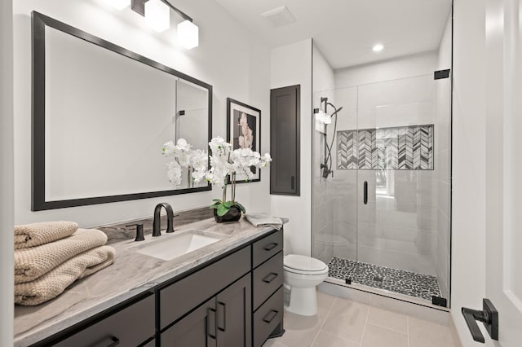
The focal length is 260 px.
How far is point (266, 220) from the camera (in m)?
1.871
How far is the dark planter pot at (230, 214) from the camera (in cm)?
188.8
